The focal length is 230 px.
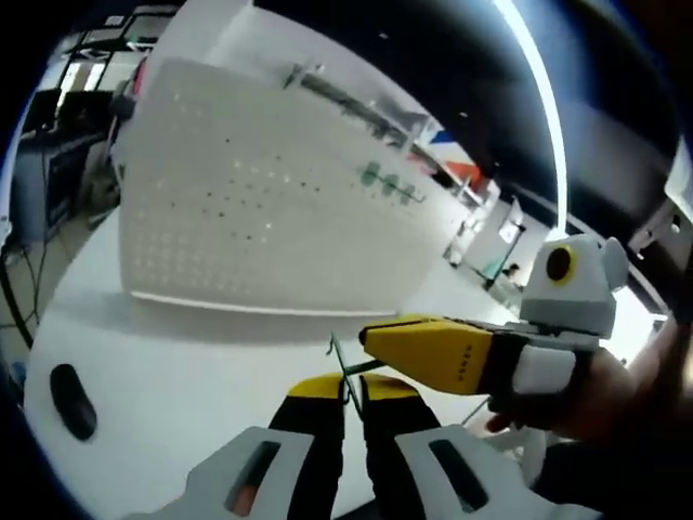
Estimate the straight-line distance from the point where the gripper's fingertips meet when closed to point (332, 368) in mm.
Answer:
298

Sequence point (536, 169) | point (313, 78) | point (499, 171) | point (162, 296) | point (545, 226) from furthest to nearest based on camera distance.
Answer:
point (545, 226)
point (499, 171)
point (536, 169)
point (313, 78)
point (162, 296)

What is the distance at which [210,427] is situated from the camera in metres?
0.190

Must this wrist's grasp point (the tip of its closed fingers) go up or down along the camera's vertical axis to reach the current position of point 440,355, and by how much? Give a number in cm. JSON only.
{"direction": "up", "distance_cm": 1.8}

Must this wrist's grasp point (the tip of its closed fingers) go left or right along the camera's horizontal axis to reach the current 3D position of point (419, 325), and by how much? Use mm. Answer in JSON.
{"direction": "right", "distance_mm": 29}

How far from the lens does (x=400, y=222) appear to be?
0.467m

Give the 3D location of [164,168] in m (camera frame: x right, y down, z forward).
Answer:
(-0.241, -0.124, 0.206)

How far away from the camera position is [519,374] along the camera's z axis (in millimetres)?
66

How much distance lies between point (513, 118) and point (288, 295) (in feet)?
10.907

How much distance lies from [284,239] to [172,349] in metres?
0.253

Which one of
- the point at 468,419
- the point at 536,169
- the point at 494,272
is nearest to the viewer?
the point at 468,419

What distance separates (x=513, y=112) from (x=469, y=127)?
0.986 meters

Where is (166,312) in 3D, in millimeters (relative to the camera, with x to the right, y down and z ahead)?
(-308, 80, 289)

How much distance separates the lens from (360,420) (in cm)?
30.6

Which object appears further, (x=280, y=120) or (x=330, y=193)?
(x=330, y=193)

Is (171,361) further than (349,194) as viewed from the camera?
No

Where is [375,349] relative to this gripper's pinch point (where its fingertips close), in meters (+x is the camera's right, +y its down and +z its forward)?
(0.012, -0.020, -0.045)

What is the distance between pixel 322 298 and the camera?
48.4 cm

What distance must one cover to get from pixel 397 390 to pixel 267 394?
0.278 m

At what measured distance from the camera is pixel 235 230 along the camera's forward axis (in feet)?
1.020

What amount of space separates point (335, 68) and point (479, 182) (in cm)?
365.3

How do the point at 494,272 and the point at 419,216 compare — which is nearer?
the point at 419,216

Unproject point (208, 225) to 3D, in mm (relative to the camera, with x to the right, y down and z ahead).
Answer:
(-205, -56, 285)

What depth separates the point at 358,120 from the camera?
254.8cm

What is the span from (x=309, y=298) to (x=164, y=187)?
1.122 ft

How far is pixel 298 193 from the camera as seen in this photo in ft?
1.077

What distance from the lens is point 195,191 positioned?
0.814 ft
